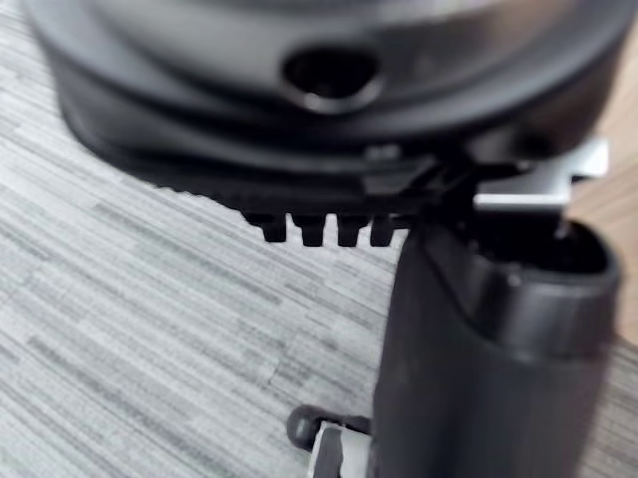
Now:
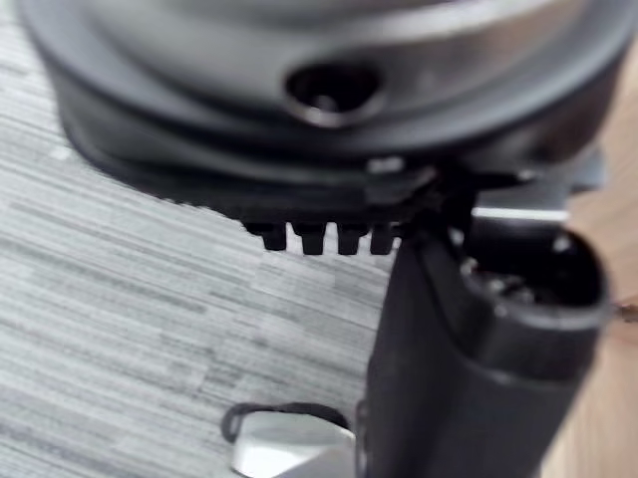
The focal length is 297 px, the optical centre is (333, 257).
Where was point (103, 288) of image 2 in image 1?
[192, 267]
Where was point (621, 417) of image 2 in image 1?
out of view
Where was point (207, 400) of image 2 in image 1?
[275, 394]
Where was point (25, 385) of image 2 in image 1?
[119, 350]
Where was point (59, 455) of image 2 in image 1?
[141, 421]
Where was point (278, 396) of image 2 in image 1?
[345, 406]
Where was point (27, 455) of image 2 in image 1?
[113, 416]
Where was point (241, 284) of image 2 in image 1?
[317, 280]
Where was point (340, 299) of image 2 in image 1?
hidden
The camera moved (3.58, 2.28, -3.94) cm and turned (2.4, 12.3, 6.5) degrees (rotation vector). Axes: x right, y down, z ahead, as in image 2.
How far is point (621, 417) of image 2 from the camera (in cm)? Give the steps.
In image 1: out of view, so can't triangulate
Depth ≈ 48.8 cm
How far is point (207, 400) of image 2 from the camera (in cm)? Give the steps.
In image 1: (275, 394)
Lens distortion: small
Corrected for the turn = (275, 394) rotated by (-2.4, -12.3, -6.5) degrees = (221, 429)
Parallax in y = 429 − 400 = 29 px
Pixels from centre = 429 − 257 = 172 px
Depth = (focal length × move down − pixels from centre × move ahead) ÷ parallax = (297 × 2.28 − 172 × (-3.94)) ÷ 29 = (677.16 − (-677.68)) ÷ 29 = 1354.84 ÷ 29 = 46.7 cm
